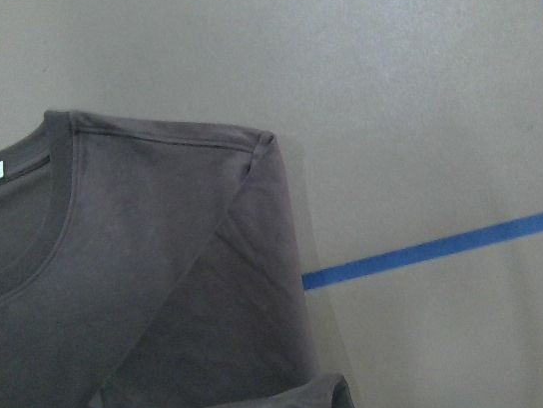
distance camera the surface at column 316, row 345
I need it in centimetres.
~26.6 centimetres
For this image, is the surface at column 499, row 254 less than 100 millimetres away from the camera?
Nope
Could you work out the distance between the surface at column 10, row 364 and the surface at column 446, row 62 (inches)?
~13.2 inches
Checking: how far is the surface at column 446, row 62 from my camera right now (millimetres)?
~267 millimetres
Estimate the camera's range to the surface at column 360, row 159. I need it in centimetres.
~27.2 centimetres
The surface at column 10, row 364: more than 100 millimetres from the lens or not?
Yep
